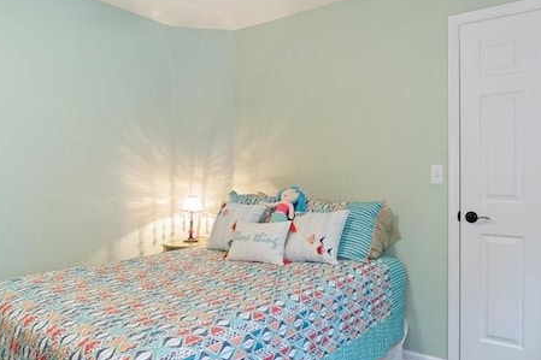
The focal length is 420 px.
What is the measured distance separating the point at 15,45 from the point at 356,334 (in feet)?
8.44

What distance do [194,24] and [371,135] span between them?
177 cm

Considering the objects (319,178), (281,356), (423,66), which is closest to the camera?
(281,356)

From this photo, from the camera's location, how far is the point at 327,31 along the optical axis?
9.74 ft

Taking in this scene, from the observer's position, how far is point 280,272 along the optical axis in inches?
81.1

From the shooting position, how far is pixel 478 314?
2303mm

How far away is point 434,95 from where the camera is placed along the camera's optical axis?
8.13ft

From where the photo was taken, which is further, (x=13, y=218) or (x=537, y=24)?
(x=13, y=218)

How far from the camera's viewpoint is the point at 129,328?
1.31m

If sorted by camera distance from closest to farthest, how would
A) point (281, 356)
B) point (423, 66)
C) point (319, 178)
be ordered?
point (281, 356) → point (423, 66) → point (319, 178)

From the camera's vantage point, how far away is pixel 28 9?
8.79ft

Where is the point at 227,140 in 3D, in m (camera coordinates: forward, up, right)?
(3.53, 0.33, -0.36)

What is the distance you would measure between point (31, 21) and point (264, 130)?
167cm

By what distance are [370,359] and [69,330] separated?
1.42 m

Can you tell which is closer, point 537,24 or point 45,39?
point 537,24

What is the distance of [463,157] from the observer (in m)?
2.37

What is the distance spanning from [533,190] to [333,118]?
1.33 metres

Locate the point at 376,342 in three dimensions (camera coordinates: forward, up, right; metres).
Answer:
(2.12, -0.85, 0.55)

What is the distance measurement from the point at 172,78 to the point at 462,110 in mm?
2254

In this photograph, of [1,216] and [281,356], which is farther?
[1,216]

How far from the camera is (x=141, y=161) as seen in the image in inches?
129

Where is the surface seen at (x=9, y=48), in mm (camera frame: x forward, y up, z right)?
(2600, 780, -1552)

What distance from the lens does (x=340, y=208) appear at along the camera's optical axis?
98.9 inches
